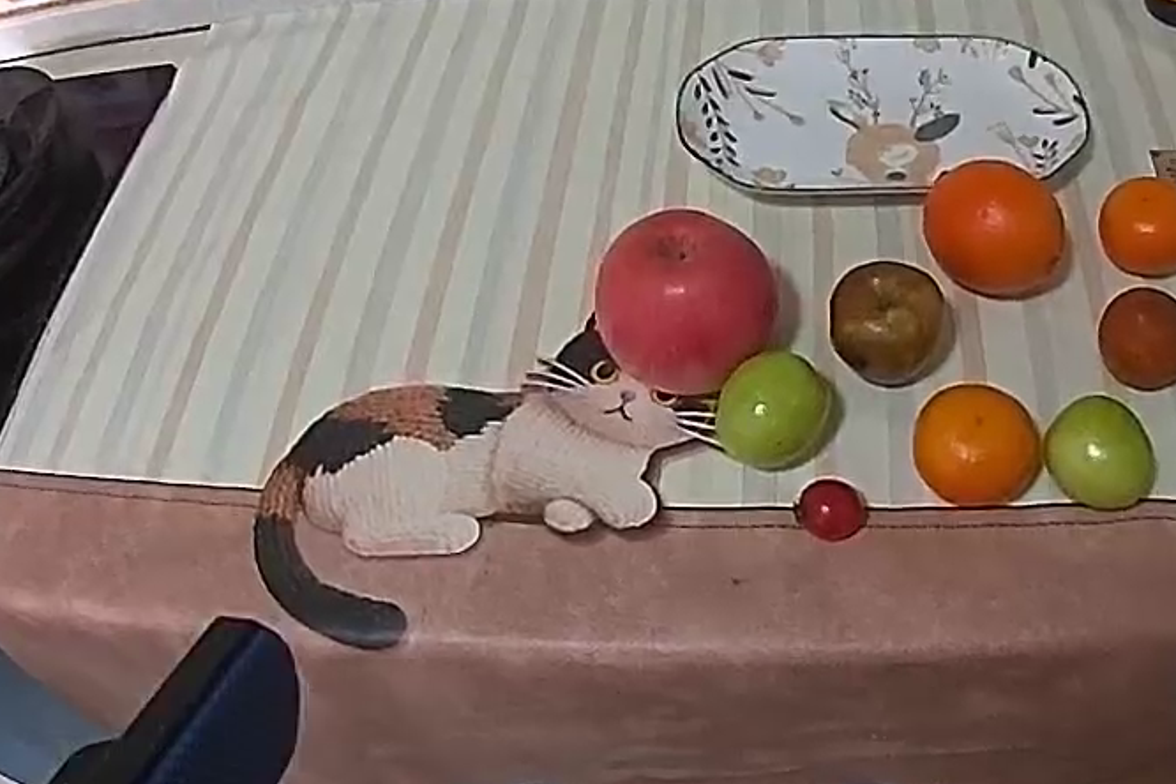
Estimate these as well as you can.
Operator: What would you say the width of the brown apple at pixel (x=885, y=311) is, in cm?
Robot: ~6.3 centimetres
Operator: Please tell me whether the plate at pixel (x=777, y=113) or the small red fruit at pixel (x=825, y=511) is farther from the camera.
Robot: The plate
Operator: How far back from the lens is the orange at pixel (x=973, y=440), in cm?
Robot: ~52.5 centimetres
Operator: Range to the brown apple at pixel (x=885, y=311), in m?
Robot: ~0.565 metres
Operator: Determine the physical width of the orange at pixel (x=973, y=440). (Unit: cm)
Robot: ~6.4 centimetres
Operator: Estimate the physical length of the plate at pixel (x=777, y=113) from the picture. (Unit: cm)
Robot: ~27.8 centimetres
